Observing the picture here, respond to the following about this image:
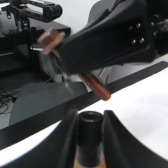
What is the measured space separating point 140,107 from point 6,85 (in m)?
1.50

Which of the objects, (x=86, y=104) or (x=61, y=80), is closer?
(x=86, y=104)

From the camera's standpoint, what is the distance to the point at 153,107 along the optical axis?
18.60 inches

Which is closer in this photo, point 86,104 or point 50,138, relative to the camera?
point 50,138

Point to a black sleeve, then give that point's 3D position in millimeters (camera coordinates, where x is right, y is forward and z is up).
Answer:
[90,140], at (4, 109, -35)

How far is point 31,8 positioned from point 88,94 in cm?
77.2

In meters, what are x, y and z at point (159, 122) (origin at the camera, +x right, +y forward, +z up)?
(0.185, 0.427, -0.095)

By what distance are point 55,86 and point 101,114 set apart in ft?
3.10

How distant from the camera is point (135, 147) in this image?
0.07 metres

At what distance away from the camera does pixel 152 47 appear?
0.420ft

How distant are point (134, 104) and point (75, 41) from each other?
1.338 feet

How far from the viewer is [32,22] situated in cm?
116.2

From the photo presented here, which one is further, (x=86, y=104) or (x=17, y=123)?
(x=86, y=104)

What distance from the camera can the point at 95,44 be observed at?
4.75 inches

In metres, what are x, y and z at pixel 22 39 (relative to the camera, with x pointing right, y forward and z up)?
(-0.377, 1.060, 0.273)

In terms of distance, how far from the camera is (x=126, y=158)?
0.216ft

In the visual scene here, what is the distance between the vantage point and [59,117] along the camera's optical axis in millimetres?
439

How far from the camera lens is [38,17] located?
94.6 centimetres
